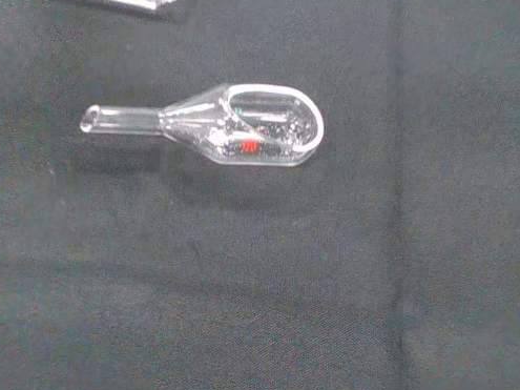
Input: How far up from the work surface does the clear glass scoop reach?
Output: 1.9 centimeters
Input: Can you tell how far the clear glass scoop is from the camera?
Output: 29.4 centimeters
